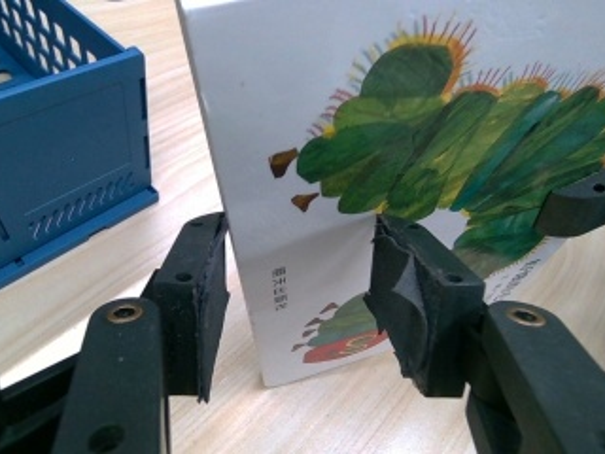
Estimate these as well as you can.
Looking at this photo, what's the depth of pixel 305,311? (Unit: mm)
148 millimetres
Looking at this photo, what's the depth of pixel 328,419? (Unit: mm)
194 millimetres
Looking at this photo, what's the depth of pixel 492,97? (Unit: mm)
91 millimetres
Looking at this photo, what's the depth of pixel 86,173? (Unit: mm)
198 millimetres
